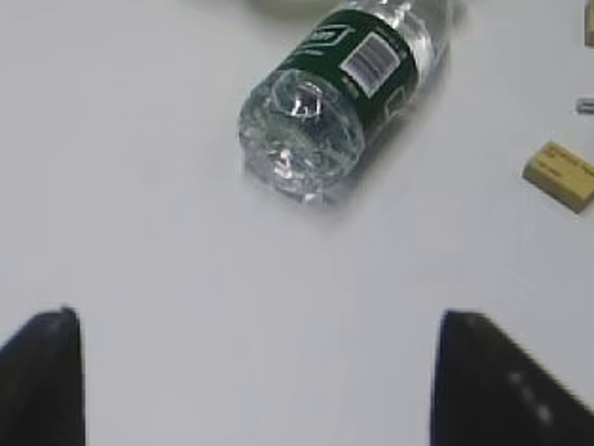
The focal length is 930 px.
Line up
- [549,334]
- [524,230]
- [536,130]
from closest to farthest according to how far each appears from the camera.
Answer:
[549,334] < [524,230] < [536,130]

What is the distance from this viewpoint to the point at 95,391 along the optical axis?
387 mm

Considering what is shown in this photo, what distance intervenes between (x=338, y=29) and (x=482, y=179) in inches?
4.09

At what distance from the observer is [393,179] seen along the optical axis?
1.523ft

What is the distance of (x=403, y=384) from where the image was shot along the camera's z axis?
1.305ft

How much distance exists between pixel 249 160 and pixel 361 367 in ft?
0.40

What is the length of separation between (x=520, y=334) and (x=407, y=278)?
0.05 meters

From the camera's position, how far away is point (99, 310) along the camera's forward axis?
0.41 m

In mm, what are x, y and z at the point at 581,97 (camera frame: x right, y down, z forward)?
(151, -67, 506)

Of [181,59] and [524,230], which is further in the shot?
[181,59]

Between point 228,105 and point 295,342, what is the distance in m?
0.14

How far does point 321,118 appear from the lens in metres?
0.42

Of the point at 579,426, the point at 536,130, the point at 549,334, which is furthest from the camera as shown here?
the point at 536,130

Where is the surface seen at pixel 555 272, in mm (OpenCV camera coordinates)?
(116, 21, 436)

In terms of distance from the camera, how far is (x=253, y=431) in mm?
381

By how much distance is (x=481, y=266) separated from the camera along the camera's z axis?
43.5 cm

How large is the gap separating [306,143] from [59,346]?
12.65 inches

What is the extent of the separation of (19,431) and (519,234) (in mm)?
379

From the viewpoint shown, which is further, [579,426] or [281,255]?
[281,255]

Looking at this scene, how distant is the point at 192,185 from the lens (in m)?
0.46

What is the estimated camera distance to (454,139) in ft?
1.58

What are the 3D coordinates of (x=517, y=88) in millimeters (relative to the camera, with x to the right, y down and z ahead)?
(118, -73, 507)
